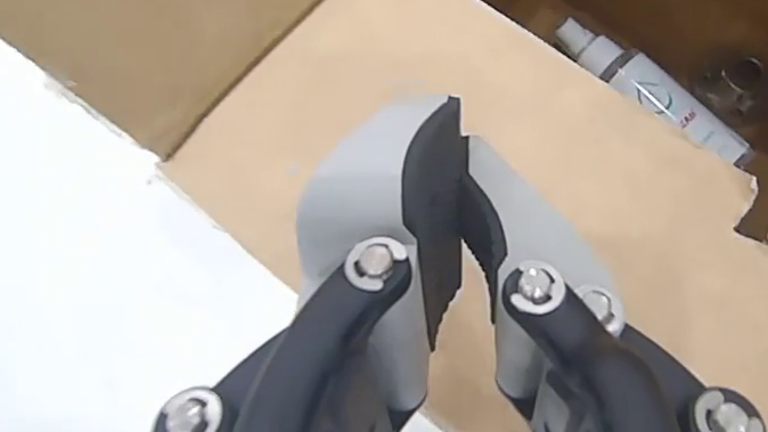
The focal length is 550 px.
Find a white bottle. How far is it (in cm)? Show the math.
Position in the image: (615, 65)
Edge pixels: (561, 24), (749, 156)
Apparent size = √((749 − 561)² + (156 − 24)²) = 230 px
Physical size ≈ 13.8 cm
Distance from the camera = focal length × physical size ÷ apparent size = 550 × 13.8 ÷ 230 = 33.0 cm
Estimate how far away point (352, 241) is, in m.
0.096
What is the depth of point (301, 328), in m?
0.081
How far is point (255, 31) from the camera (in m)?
0.198
